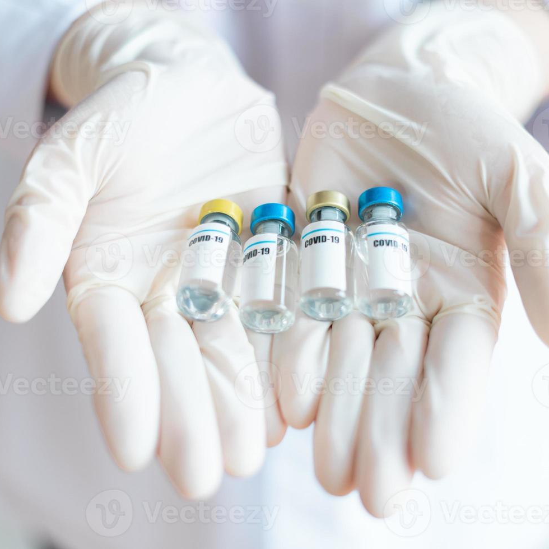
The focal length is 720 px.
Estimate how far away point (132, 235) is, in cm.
23.7
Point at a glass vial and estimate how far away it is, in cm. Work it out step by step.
Pixel: (270, 271)
Edges: (266, 331), (273, 203)
Size in pixels = √((273 − 266)² + (331 − 203)²) = 128 px
Actual size ≈ 4.1 cm
Depth = focal length × actual size / size in pixels = 720 × 4.1 / 128 = 23.1 cm
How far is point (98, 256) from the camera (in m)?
0.224
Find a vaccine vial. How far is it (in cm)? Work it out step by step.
Pixel: (382, 256)
Edges: (379, 187), (384, 319)
Size in pixels = √((384 − 379)² + (319 − 187)²) = 132 px
Actual size ≈ 4.1 cm
Depth = focal length × actual size / size in pixels = 720 × 4.1 / 132 = 22.4 cm
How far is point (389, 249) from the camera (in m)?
0.220
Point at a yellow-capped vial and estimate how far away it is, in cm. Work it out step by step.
Pixel: (326, 257)
Edges: (326, 191), (326, 319)
Size in pixels = 319 − 191 = 128 px
Actual size ≈ 4.0 cm
Depth = focal length × actual size / size in pixels = 720 × 4.0 / 128 = 22.5 cm
